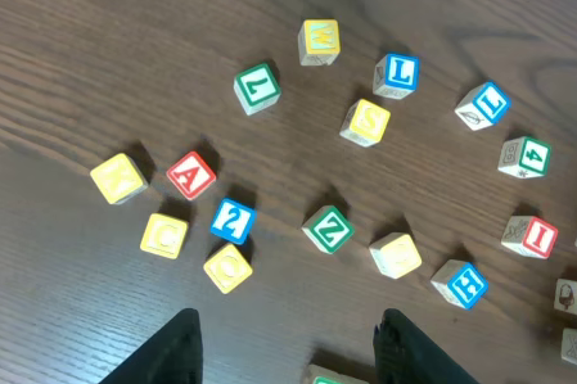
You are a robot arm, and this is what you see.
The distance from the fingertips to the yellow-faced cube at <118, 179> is 26.7 centimetres.
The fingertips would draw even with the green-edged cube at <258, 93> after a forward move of 27.7 centimetres.
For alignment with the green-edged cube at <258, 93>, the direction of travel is left.
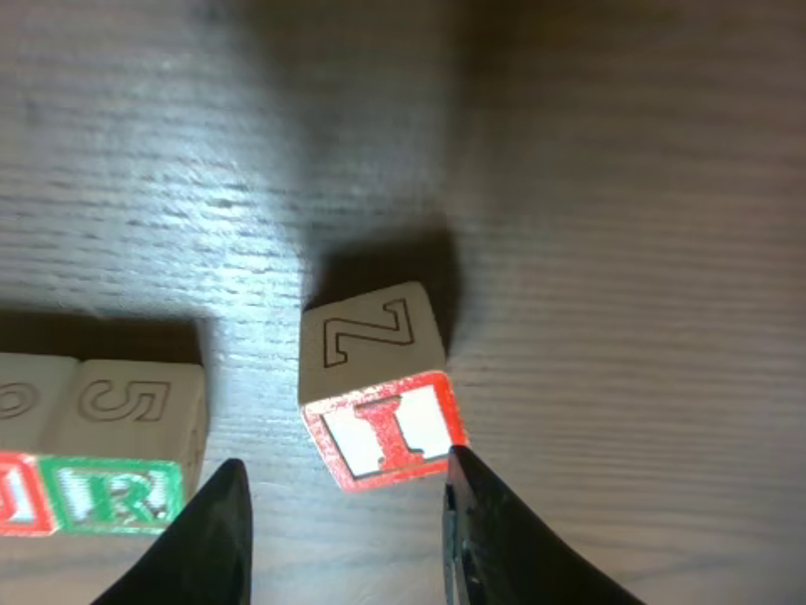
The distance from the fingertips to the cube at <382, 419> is 2.2 centimetres.
